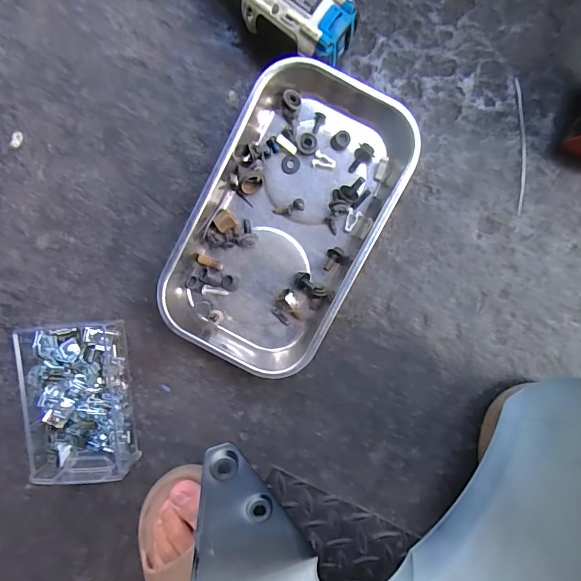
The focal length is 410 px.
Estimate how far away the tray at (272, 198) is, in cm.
34.3
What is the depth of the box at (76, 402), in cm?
38.2
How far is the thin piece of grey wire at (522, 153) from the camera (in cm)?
35.5
